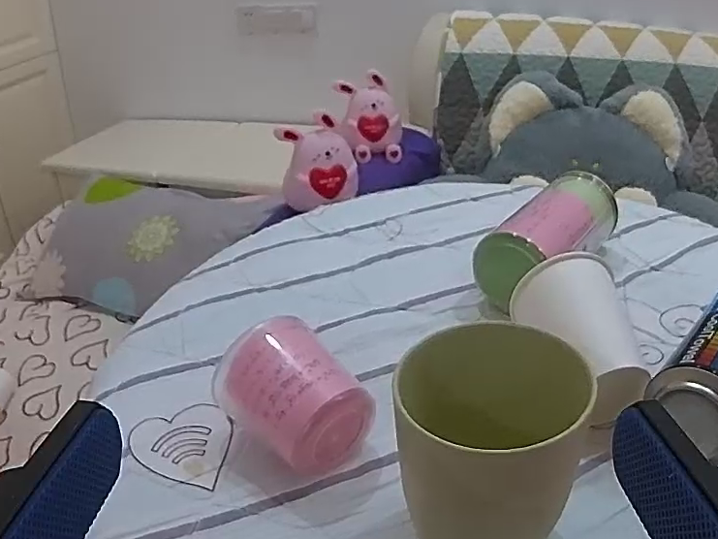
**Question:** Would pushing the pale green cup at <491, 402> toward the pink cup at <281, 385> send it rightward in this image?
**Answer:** no

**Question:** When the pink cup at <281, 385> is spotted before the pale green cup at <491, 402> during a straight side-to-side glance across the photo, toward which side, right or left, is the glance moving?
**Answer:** right

